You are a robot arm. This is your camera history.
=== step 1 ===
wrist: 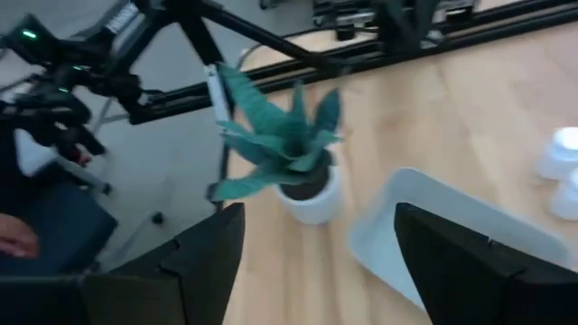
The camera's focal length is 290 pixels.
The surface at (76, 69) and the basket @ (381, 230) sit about 634 millimeters from each other.
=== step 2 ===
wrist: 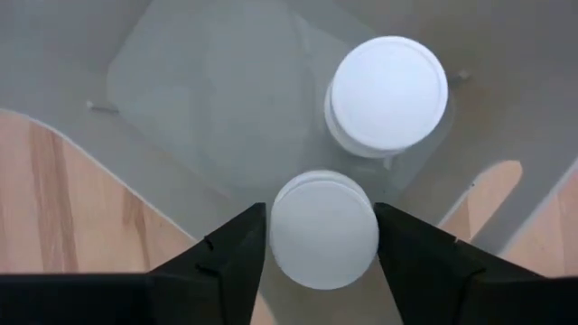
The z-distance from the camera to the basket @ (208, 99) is 171 millimeters.
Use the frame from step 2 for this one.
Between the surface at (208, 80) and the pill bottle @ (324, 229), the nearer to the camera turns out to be the pill bottle @ (324, 229).
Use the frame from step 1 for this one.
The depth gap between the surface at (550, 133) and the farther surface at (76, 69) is 132 millimeters.
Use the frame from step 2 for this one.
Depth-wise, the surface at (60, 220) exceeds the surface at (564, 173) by 97 millimeters.
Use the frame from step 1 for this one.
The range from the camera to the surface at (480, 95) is 502 millimeters.
